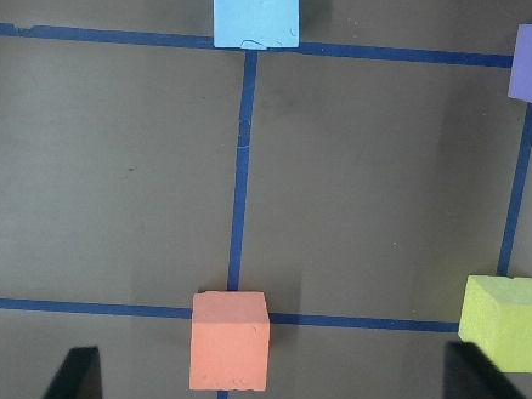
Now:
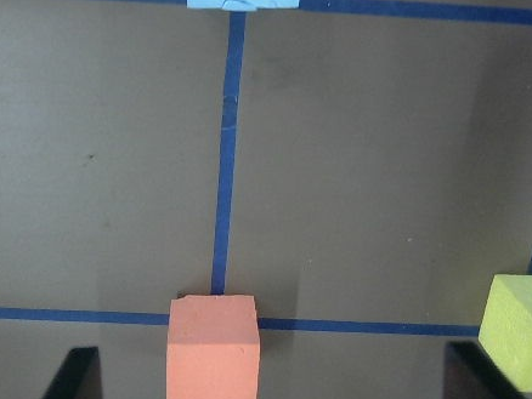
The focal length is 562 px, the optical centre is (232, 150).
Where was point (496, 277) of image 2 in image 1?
[470, 277]
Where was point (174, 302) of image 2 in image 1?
[196, 295]
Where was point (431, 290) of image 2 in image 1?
[414, 289]
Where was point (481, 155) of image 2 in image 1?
[450, 171]
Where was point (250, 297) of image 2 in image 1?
[261, 293]
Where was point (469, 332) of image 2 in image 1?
[450, 328]
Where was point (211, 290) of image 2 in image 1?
[228, 287]
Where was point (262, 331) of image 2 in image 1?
[272, 322]
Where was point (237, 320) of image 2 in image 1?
[250, 309]
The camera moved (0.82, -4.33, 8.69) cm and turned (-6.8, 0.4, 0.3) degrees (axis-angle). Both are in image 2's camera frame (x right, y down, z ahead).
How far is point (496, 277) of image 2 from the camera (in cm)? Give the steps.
Same point in image 1: (470, 277)
Lens distortion: small
Corrected for the turn = (470, 277) rotated by (6.8, -0.4, -0.3) degrees = (461, 207)
Disparity in y = 207 - 277 = -70 px
Pixels from centre = 207 - 150 = 57 px
Depth = (focal length * move down - pixels from centre * move ahead) / disparity = (562 * (-4.33) - 57 * 8.69) / (-70) = (-2433.46 - 495.33) / (-70) = -2928.79 / (-70) = 41.8 cm
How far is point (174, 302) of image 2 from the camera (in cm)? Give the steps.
Same point in image 1: (196, 295)
Lens distortion: small
Corrected for the turn = (196, 295) rotated by (6.8, -0.4, -0.3) degrees = (193, 226)
Disparity in y = 226 - 302 = -76 px
Pixels from centre = 226 - 150 = 76 px
Depth = (focal length * move down - pixels from centre * move ahead) / disparity = (562 * (-4.33) - 76 * 8.69) / (-76) = (-2433.46 - 660.44) / (-76) = -3093.9 / (-76) = 40.7 cm
